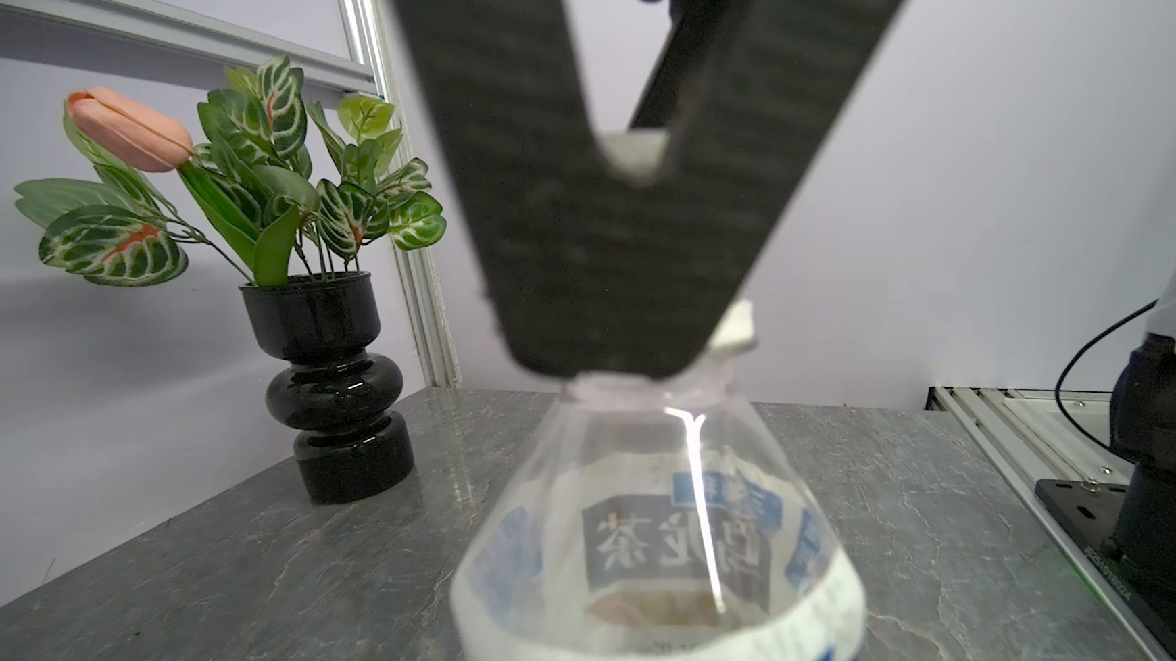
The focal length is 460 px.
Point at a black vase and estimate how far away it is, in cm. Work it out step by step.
Location: (330, 396)
Edges: (309, 278), (358, 498)
Apparent size = √((358 - 309)² + (498 - 278)²) = 225 px
True size ≈ 17.9 cm
Distance from the camera = focal length · true size / apparent size = 460 · 17.9 / 225 = 36.6 cm
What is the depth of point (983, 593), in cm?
27.3
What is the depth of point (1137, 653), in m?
0.233
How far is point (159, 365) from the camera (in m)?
0.415
